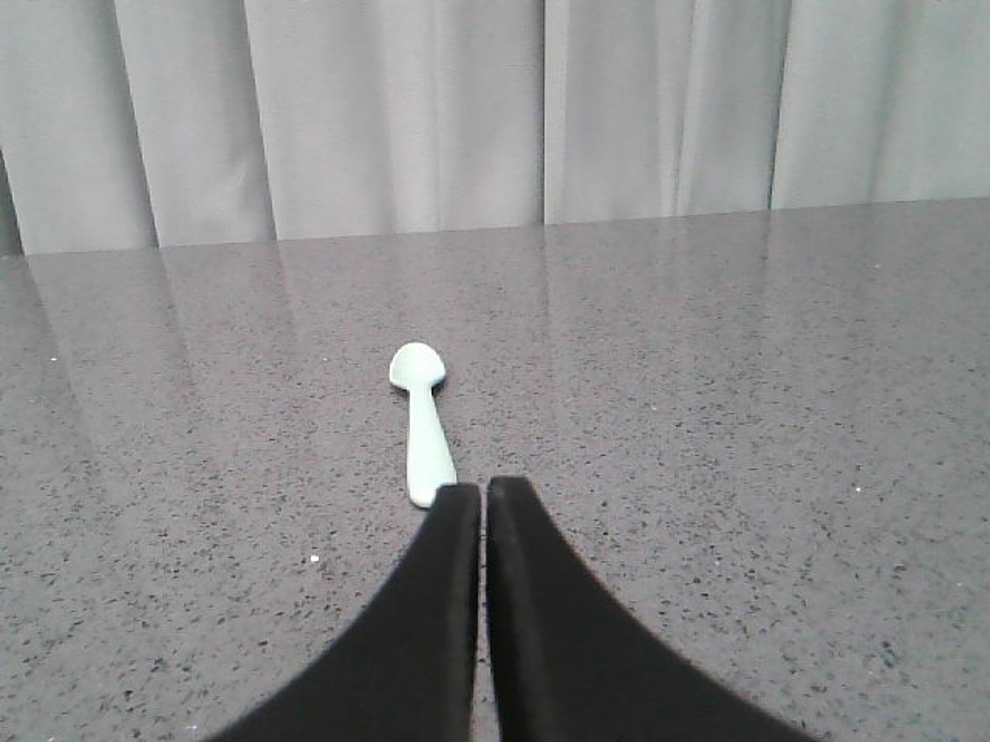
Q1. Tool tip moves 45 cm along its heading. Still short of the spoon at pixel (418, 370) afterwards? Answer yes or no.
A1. No

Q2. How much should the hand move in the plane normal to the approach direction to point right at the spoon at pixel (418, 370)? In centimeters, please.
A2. 2.8 cm to the left and 10.5 cm down

